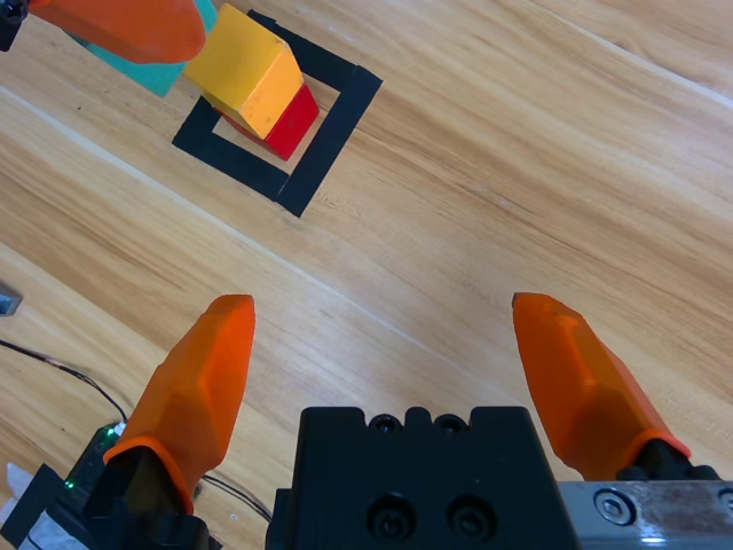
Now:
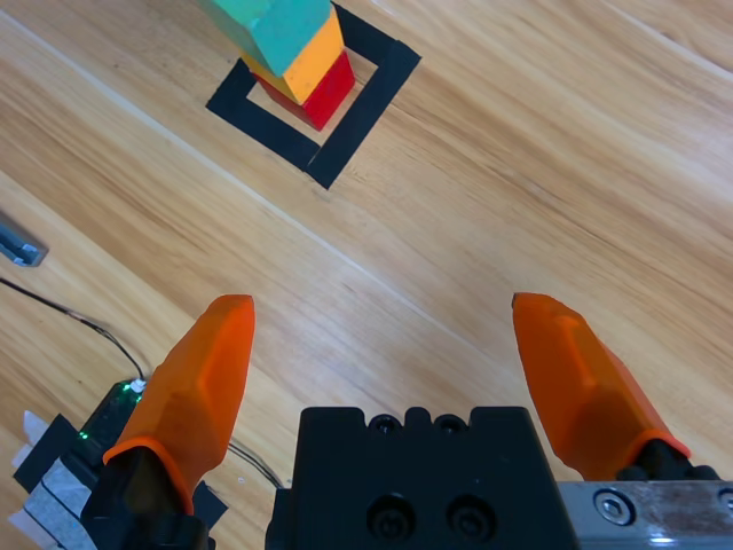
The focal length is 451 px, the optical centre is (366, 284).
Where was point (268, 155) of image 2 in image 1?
[238, 187]
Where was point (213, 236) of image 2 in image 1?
[188, 272]
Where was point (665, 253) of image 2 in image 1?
[637, 257]
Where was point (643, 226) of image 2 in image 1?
[612, 232]
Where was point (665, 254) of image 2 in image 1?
[637, 258]
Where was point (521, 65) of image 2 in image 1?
[481, 82]
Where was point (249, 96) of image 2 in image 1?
[214, 130]
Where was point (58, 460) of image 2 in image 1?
[45, 512]
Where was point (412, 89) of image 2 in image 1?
[376, 113]
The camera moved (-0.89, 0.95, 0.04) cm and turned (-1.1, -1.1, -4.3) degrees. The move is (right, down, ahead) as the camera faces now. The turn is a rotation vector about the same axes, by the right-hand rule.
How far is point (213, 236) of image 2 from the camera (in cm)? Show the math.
In image 1: (188, 272)
Lens distortion: small
Corrected for the turn = (188, 272) rotated by (1.1, 1.1, 4.3) degrees = (199, 251)
Parallax in y = 251 - 236 = 15 px
Pixels from centre = 251 - 284 = -33 px
Depth = (focal length * move down - pixels from centre * move ahead) / parallax = (451 * 0.95 - (-33) * 0.04) / 15 = (428.45 - (-1.32)) / 15 = 429.77 / 15 = 28.7 cm
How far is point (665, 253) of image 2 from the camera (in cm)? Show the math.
In image 1: (637, 257)
Lens distortion: small
Corrected for the turn = (637, 257) rotated by (1.1, 1.1, 4.3) degrees = (651, 269)
Parallax in y = 269 - 253 = 16 px
Pixels from centre = 269 - 284 = -15 px
Depth = (focal length * move down - pixels from centre * move ahead) / parallax = (451 * 0.95 - (-15) * 0.04) / 16 = (428.45 - (-0.6)) / 16 = 429.05 / 16 = 26.8 cm
